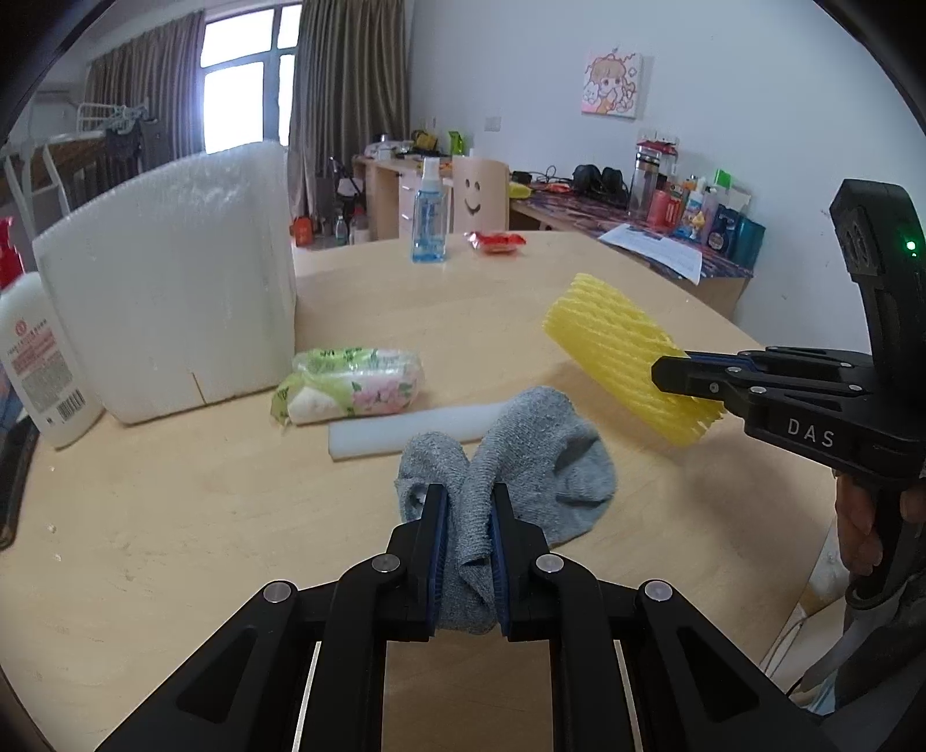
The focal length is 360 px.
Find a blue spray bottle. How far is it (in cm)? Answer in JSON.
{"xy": [430, 214], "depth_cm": 36.8}
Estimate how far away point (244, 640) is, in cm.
4.8
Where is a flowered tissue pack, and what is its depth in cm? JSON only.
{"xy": [353, 391], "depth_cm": 18.7}
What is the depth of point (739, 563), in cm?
14.1
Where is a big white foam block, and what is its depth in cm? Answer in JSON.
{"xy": [174, 284], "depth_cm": 14.2}
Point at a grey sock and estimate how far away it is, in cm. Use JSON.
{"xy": [521, 457], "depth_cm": 13.0}
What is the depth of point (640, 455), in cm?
19.9
